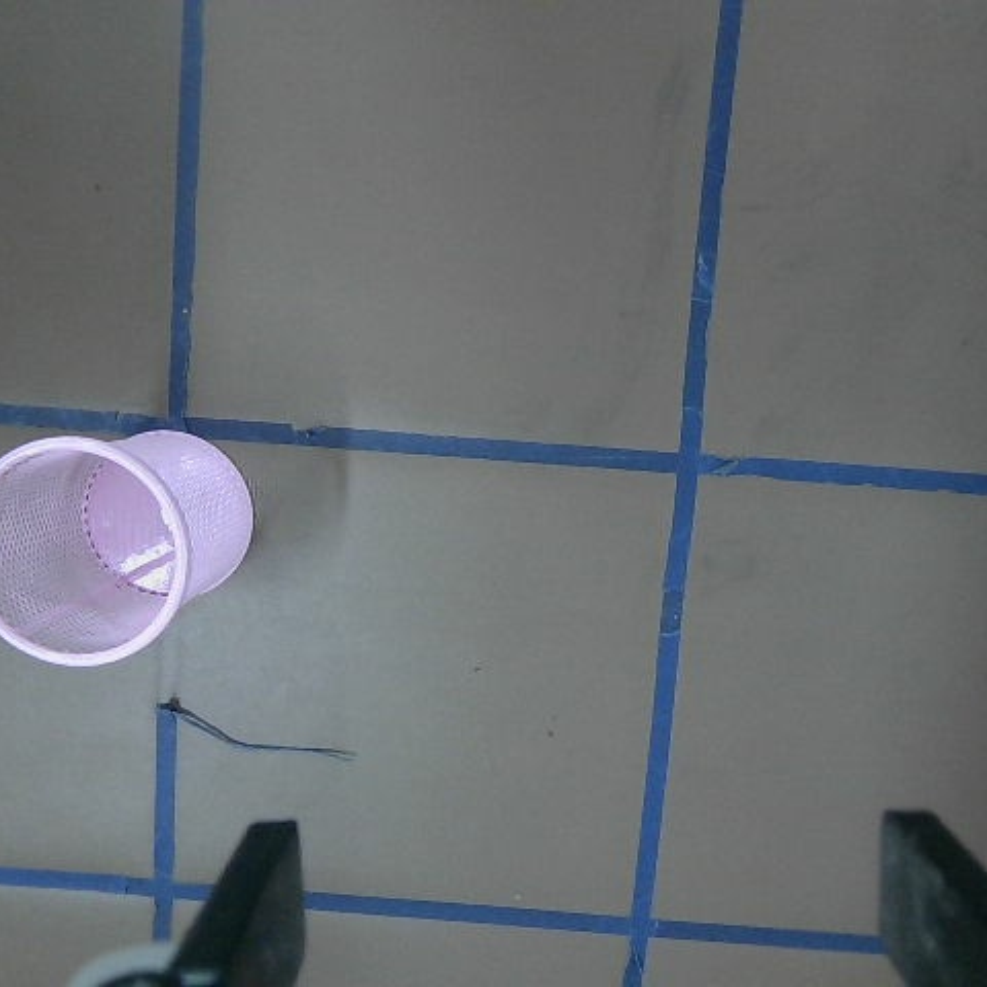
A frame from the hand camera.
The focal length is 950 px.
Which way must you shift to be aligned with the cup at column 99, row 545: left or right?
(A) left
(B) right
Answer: A
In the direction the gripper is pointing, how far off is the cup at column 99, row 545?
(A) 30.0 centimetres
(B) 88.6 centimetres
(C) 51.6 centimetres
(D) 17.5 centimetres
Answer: A
